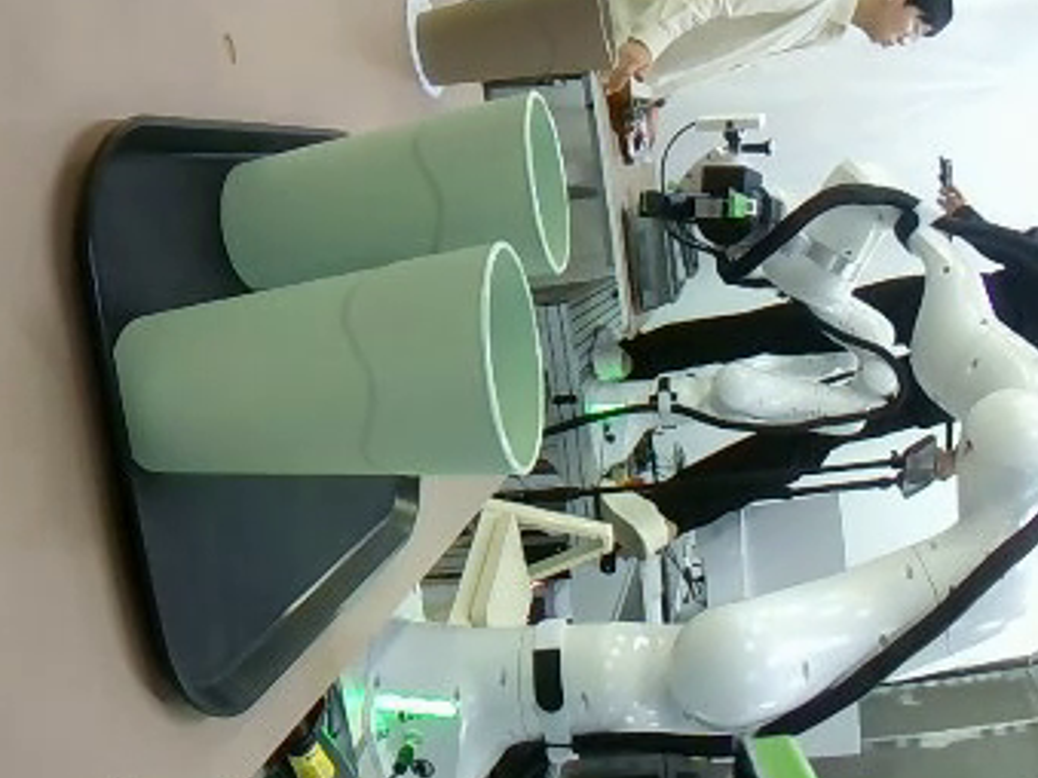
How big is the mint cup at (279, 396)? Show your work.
Actual size ~ 16.4 cm
Opposite edges: (127, 422), (541, 353)
Size in the image = sqrt((541 - 127)**2 + (422 - 353)**2) = 420 px
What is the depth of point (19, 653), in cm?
34.9
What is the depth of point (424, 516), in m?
0.80
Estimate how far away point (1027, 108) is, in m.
3.78
